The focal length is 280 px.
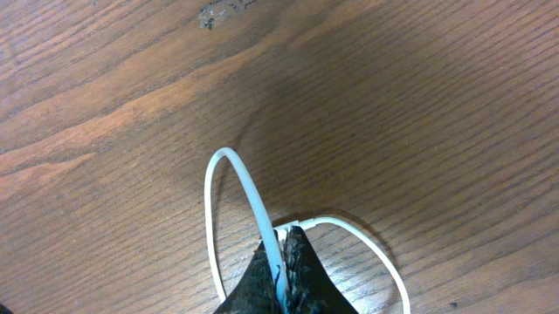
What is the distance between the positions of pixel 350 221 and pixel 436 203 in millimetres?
45

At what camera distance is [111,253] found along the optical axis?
0.171m

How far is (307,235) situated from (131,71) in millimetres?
149

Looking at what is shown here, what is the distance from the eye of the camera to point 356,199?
6.04 inches

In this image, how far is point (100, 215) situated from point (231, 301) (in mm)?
152

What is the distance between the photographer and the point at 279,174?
16.1 cm

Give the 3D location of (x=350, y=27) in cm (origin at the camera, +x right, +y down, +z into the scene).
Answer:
(4.2, -7.4, 16.2)

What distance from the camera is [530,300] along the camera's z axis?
13.8 centimetres

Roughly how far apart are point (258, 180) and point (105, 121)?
10.7 centimetres

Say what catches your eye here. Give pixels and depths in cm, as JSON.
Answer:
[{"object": "small pale scuff", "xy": [214, 13], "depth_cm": 17.5}]

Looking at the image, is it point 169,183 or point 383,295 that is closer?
point 383,295

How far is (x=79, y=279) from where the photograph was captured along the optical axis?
172 mm

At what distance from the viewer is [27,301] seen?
176mm

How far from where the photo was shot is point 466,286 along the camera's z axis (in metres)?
0.142

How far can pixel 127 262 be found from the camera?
169mm

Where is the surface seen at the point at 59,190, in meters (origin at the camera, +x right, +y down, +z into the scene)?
(-0.139, 0.022, 0.180)

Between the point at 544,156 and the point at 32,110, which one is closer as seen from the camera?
the point at 544,156
